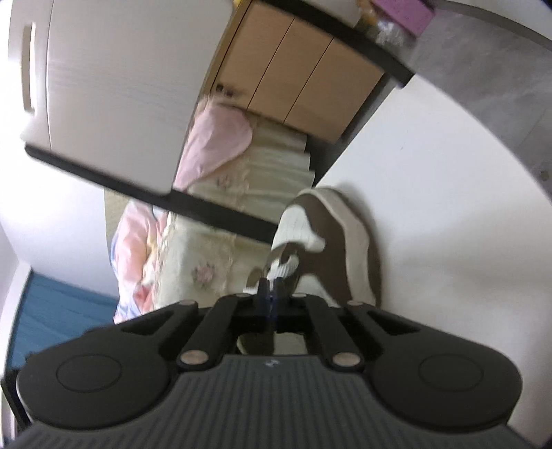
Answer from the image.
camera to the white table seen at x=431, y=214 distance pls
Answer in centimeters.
16.5
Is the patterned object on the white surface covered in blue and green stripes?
No, it has brown and white patches rather than blue and green stripes.
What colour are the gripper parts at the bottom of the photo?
Black
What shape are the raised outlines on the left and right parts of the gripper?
The raised outlines are oval.
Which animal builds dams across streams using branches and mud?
A beaver
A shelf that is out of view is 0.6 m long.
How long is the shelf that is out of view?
The shelf is 0.6 m long.
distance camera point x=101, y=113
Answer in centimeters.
26.1
